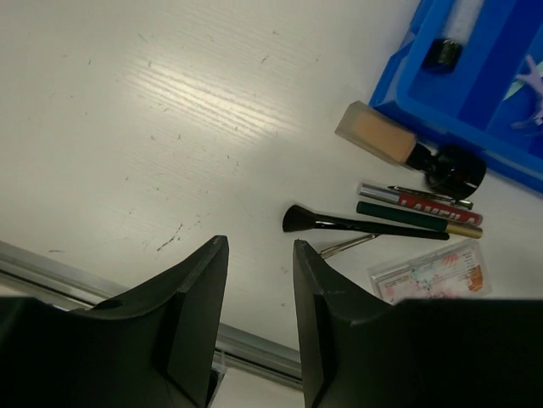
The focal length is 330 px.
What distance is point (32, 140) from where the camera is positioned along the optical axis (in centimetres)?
32.8

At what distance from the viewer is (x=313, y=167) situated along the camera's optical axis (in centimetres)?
33.6

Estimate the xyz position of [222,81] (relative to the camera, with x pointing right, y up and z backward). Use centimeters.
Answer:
(-4.7, 12.1, -32.0)

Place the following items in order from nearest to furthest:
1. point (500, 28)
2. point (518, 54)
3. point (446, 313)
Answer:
point (446, 313) < point (518, 54) < point (500, 28)

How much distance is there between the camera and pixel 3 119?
1.062ft

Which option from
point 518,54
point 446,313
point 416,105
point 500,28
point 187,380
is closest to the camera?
point 446,313

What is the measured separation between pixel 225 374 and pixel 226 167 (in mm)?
230

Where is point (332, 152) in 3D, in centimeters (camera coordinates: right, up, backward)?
(6.1, 5.4, -33.4)

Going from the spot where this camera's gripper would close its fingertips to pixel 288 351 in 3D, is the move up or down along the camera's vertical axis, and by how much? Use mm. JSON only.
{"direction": "down", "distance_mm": 146}

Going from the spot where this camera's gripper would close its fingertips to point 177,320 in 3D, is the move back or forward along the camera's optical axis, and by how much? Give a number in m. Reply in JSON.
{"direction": "back", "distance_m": 0.073}

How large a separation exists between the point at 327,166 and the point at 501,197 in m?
0.187

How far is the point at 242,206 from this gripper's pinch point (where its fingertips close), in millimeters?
196

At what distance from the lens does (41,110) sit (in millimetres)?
322

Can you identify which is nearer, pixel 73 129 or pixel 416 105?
pixel 416 105

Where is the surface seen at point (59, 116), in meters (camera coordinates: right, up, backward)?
(-0.208, 0.089, -0.324)

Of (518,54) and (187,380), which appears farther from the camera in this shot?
(518,54)

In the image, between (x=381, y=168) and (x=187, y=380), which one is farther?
(x=381, y=168)

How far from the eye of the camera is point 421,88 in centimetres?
31.9

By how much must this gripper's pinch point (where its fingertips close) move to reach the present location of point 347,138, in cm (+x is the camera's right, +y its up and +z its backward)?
(7.9, 8.2, -17.1)

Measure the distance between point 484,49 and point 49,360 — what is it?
1.298ft

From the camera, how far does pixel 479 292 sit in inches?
13.96

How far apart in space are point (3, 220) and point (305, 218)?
0.312 metres

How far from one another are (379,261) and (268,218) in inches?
5.04

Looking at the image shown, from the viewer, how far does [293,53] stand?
0.316 m

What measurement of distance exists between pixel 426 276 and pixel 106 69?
15.01 inches

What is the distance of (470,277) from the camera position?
0.348 m

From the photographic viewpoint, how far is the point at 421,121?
27.6 cm
